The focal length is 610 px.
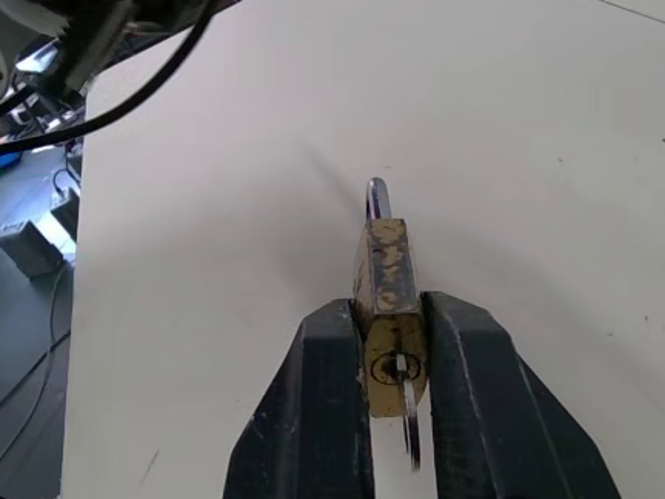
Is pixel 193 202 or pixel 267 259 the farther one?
pixel 193 202

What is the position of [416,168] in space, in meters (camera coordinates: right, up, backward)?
(0.046, 0.044, -0.336)

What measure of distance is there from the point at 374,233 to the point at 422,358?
2.5 centimetres

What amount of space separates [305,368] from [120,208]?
385 mm

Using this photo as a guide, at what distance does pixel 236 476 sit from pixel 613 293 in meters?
0.201

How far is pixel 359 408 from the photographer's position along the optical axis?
2.70 inches

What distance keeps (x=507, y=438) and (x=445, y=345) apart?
0.020m

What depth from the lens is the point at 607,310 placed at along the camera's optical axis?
0.737 feet

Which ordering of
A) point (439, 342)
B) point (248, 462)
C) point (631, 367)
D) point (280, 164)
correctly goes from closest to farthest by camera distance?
point (248, 462) → point (439, 342) → point (631, 367) → point (280, 164)

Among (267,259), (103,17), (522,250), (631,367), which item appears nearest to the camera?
(103,17)

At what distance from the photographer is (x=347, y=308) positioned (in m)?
0.093

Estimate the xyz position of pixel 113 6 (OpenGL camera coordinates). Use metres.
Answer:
(-0.059, 0.066, -0.164)

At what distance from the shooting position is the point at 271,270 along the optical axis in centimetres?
31.6

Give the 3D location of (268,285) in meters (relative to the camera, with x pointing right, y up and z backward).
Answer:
(-0.032, -0.018, -0.308)

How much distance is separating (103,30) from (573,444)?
15.8cm

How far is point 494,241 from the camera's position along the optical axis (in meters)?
0.271

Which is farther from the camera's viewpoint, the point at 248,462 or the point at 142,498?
the point at 142,498

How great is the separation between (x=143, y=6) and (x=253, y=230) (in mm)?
188

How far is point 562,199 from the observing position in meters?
0.276

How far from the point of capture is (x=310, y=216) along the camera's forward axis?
13.34 inches

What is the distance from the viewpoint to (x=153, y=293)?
340 mm

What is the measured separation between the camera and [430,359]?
0.091 metres

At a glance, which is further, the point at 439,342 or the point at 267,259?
the point at 267,259
